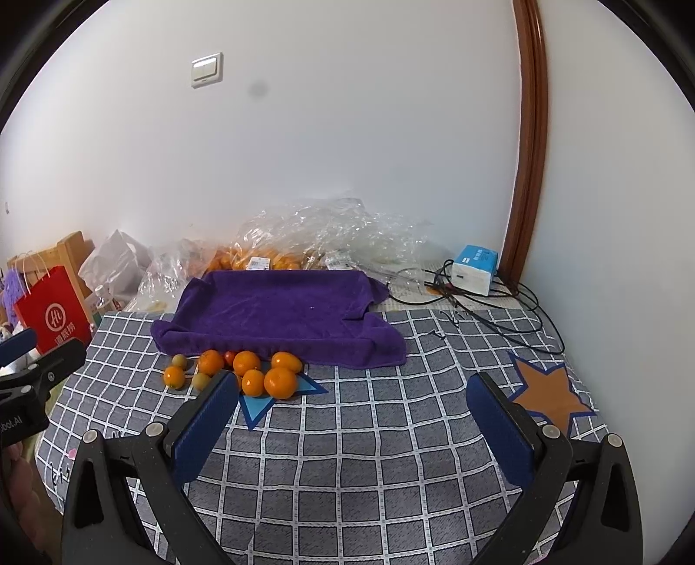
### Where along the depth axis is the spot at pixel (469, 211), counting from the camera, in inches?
24.0 in

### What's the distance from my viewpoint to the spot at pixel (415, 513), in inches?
7.5 in

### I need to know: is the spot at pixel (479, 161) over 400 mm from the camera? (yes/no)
yes

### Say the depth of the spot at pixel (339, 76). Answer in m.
0.445 m

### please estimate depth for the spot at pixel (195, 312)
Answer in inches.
16.8 in

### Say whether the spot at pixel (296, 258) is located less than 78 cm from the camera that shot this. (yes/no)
yes

